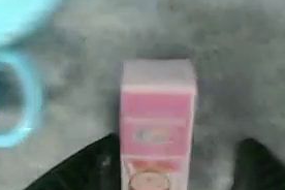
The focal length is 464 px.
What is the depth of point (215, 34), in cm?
10.6
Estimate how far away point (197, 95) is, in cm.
11.3
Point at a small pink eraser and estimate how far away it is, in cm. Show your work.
Location: (155, 161)
Endpoints: (121, 173), (188, 173)
Size in the image = 188 - 121 = 67 px
Physical size: about 1.6 cm
Depth = focal length * physical size / size in the image = 464 * 1.6 / 67 = 11.1 cm
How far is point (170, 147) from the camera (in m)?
0.110
